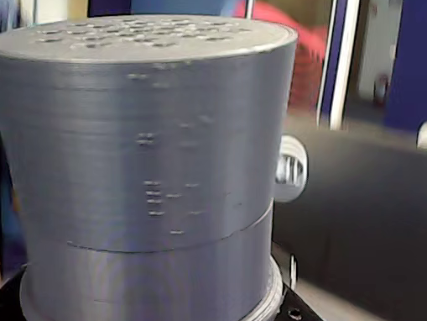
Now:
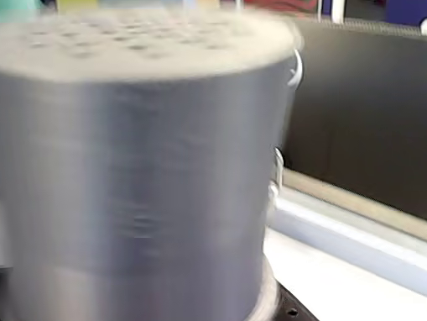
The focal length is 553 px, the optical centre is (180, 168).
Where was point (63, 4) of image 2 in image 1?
hidden
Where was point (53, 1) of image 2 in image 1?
hidden
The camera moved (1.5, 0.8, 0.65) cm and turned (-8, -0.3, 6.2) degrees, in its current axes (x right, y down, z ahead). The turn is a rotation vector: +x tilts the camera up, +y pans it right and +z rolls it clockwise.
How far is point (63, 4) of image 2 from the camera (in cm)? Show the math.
Match in image 1: hidden, so can't triangulate
Depth ≈ 29.3 cm
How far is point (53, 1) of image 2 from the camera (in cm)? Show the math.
Match in image 1: hidden, so can't triangulate
Depth ≈ 29.0 cm
